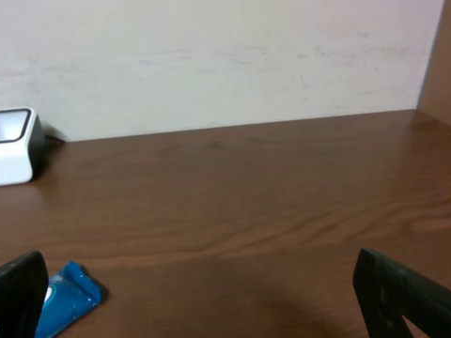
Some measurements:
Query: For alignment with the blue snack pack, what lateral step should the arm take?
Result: 109 mm left.
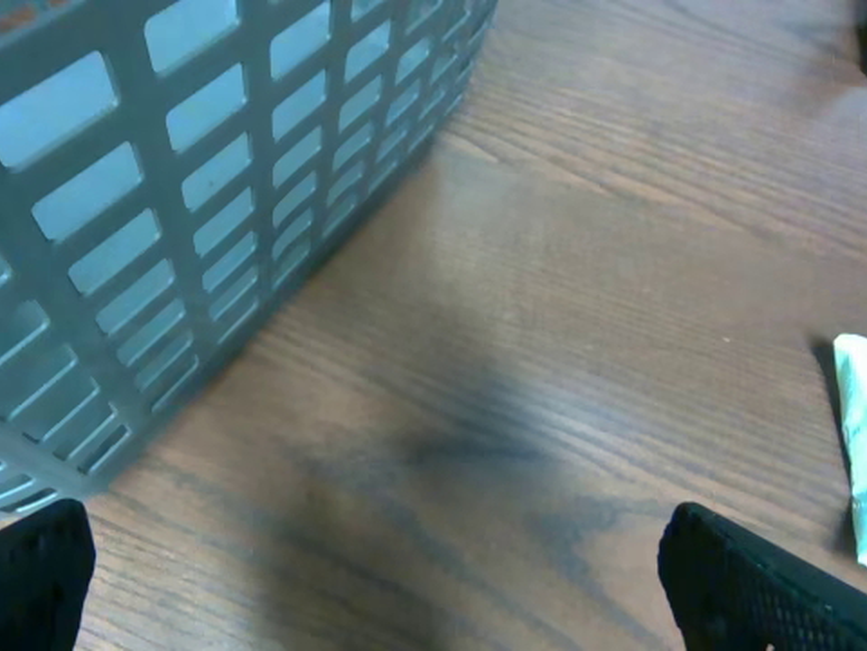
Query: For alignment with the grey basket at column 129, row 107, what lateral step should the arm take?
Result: 50 mm left.
